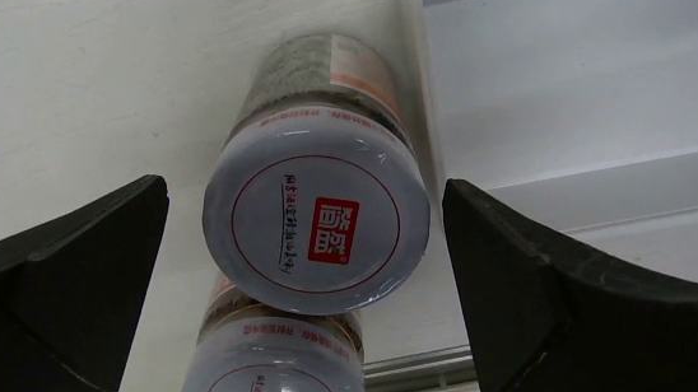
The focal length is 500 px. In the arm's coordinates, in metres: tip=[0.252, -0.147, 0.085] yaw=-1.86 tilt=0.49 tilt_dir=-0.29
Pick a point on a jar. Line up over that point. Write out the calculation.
Jar: pixel (317, 204)
Spot straight below the gripper: (302, 189)
Gap right in the picture ≈ 0.005 m
Gap up in the picture ≈ 0.007 m (as if seen from straight overhead; perspective puts the point's pixel below the landing spot)
Picture right, in the arm's axes = (cos(yaw), sin(yaw)) = (cos(-1.86), sin(-1.86)) = (-0.285, -0.958)
Picture up, in the arm's axes = (-sin(yaw), cos(yaw)) = (0.958, -0.285)
Move = gap right × picture right + gap up × picture up = 0.005 × (-0.285, -0.958) + 0.007 × (0.958, -0.285) = (0.005, -0.007) m
Goal = tip + move = (0.252, -0.147) + (0.005, -0.007) = (0.257, -0.154) m
Distance to move = √(0.005² + (-0.007)²) = 0.009 m
Lined up already (within 0.02 m)? 0.009 < 0.02, so yes
